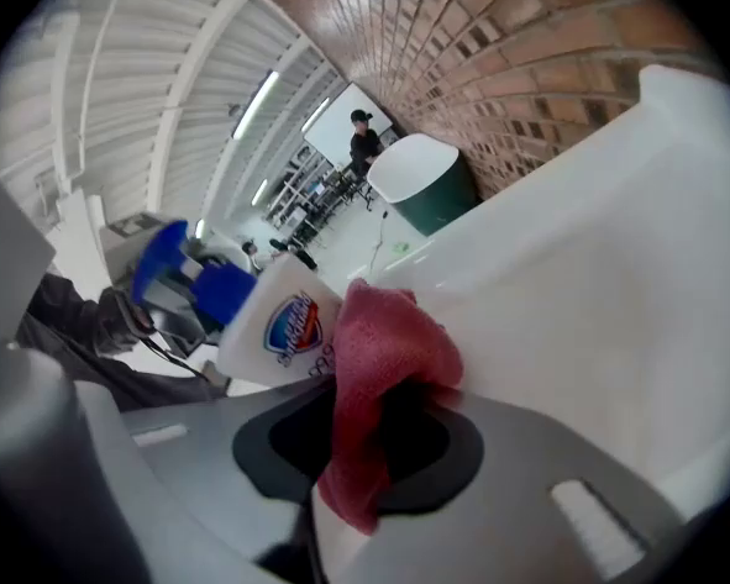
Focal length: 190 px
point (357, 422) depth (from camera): 8.4 centimeters
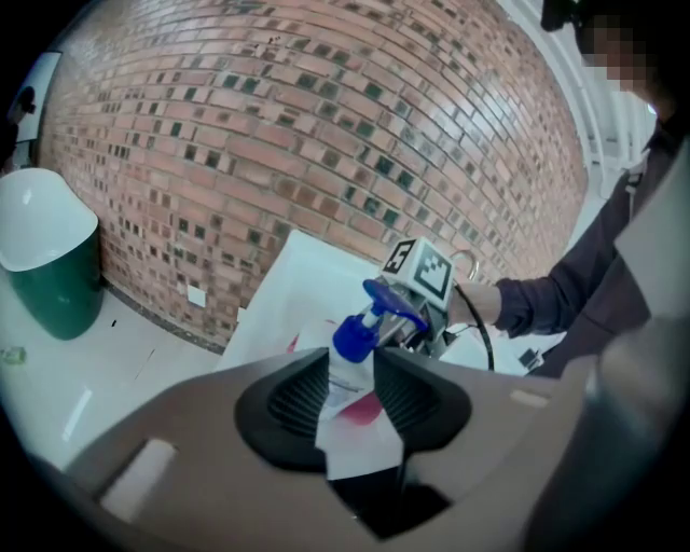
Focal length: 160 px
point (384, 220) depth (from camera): 50.4 centimeters
